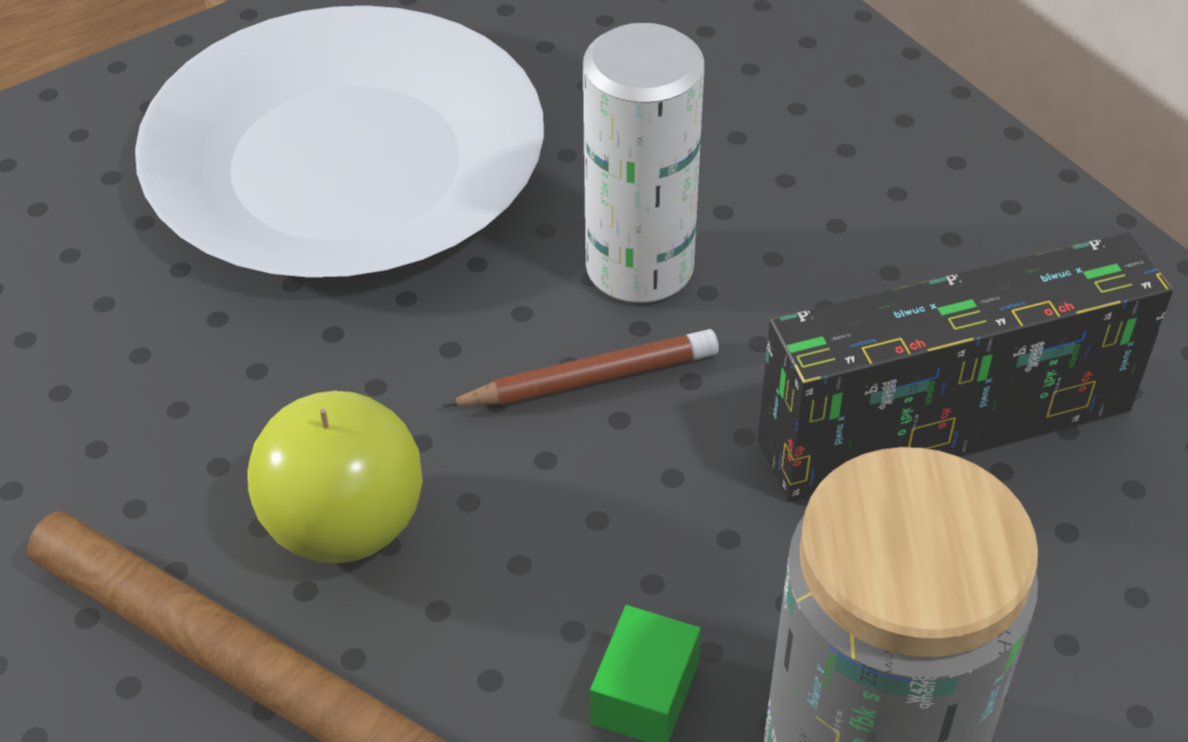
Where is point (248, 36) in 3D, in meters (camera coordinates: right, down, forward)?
(-0.188, -0.182, 0.953)

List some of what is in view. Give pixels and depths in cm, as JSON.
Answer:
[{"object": "box", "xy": [961, 360], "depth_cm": 73.2}, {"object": "block", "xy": [645, 675], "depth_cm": 68.3}]

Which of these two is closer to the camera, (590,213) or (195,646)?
(195,646)

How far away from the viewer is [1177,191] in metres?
1.054

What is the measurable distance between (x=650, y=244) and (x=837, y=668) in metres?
0.294

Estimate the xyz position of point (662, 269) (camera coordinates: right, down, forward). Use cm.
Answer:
(3.2, -4.8, 83.1)

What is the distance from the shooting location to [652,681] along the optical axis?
0.682 m

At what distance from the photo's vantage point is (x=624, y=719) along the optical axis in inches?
27.05

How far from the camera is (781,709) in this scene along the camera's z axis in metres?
0.632

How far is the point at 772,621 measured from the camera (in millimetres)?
731

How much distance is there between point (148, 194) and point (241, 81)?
0.347ft

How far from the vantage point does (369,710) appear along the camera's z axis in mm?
676

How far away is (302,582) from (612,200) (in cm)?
22.1

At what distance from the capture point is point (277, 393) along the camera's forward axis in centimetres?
81.5

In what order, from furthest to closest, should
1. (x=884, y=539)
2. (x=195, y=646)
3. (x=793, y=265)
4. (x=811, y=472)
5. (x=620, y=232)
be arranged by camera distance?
(x=793, y=265), (x=620, y=232), (x=811, y=472), (x=195, y=646), (x=884, y=539)

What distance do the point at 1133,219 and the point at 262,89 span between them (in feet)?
1.517

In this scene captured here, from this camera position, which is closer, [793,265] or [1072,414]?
[1072,414]

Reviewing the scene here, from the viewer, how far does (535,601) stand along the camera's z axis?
73.8cm
